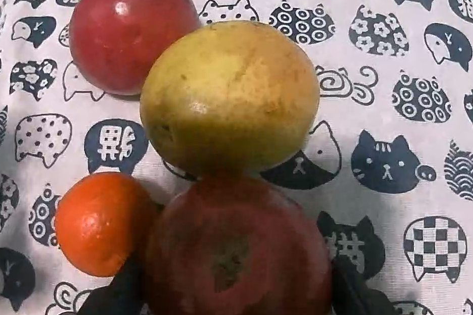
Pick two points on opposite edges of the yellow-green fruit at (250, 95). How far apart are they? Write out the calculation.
True size ≈ 6.5 cm
Opposite edges: (140, 103), (318, 91)
Apparent size = √((318 - 140)² + (103 - 91)²) = 178 px
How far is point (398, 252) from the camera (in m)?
0.132
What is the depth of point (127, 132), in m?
0.161
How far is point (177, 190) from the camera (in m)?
0.151
